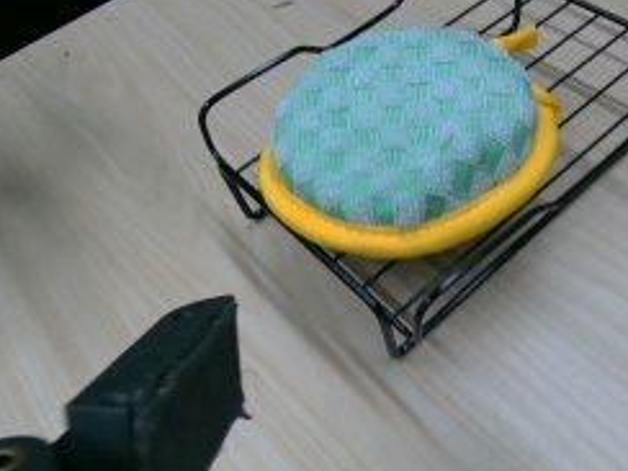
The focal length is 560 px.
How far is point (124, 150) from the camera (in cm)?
32.3
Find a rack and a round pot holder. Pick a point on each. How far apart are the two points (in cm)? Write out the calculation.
Rack: pixel (613, 68), depth ≈ 30.7 cm
Round pot holder: pixel (410, 155), depth ≈ 20.2 cm
Offset in the image plane ≈ 13.7 cm
Depth offset = 30.7 − 20.2 = 10.5 cm
Straight-line distance = √(offset in the image plane² + depth offset²) = √(13.7² + 10.5²) = 17.3 cm
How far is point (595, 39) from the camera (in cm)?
32.0
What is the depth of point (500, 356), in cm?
22.9
